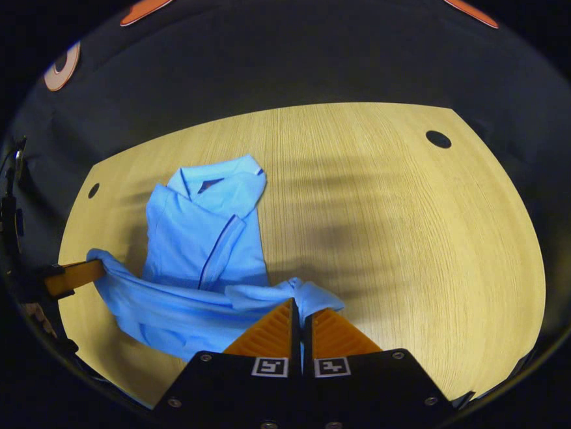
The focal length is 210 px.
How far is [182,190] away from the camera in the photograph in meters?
0.331

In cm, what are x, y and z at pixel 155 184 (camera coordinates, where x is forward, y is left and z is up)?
(40.0, 29.4, 7.6)

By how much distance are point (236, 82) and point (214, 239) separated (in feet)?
1.142

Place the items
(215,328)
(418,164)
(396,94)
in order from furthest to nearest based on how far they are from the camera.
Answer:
(396,94) → (418,164) → (215,328)

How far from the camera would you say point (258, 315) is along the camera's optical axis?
0.598 feet

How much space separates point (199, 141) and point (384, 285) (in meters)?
0.497

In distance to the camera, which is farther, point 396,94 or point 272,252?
point 396,94

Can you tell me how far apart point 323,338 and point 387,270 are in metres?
0.166

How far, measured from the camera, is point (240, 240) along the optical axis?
10.88 inches

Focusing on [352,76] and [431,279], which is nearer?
[431,279]

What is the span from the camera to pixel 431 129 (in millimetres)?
331

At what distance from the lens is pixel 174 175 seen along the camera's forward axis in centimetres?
35.6

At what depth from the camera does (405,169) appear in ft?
0.954

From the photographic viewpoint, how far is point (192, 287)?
0.797ft

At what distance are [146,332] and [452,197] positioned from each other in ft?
1.649

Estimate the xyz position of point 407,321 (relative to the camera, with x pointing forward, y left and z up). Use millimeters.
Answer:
(180, -138, -141)

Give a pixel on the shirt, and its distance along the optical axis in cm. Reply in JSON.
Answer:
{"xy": [206, 246], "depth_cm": 27.3}

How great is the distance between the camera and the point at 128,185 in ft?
1.426
